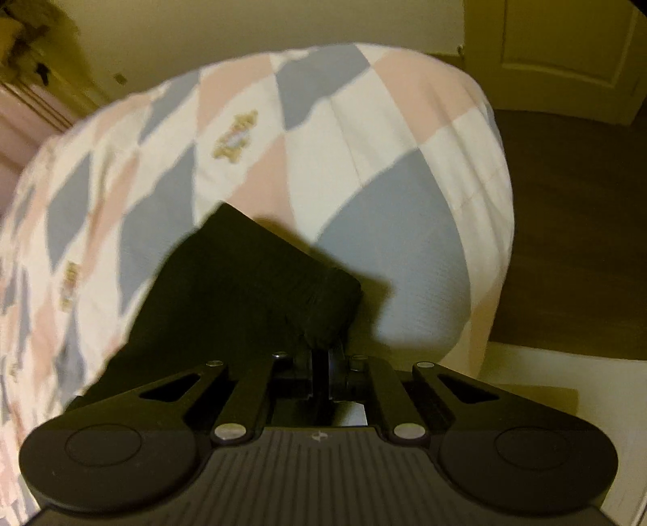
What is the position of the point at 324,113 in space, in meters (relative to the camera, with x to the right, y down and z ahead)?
(0.006, -0.173, 0.283)

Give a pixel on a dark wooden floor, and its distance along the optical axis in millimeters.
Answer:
[574, 227], 677 millimeters

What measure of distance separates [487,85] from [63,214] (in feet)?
4.067

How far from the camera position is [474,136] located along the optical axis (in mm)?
240

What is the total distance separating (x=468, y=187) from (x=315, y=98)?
0.196 meters

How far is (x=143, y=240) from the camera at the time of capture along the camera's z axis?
310 mm

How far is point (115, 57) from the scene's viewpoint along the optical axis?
45.03 inches

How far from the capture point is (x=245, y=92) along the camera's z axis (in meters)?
0.343

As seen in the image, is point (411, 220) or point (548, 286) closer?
point (411, 220)

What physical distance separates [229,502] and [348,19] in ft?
4.701

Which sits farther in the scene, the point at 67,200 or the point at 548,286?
the point at 548,286

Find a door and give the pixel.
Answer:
[566,53]

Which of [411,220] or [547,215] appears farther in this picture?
[547,215]

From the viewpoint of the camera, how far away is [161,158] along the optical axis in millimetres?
357

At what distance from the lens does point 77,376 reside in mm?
306

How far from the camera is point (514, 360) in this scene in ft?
2.110

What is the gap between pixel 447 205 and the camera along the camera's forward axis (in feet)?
0.693

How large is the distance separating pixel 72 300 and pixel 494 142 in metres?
0.594

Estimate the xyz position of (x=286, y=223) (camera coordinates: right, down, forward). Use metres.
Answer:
(-0.027, -0.047, 0.251)
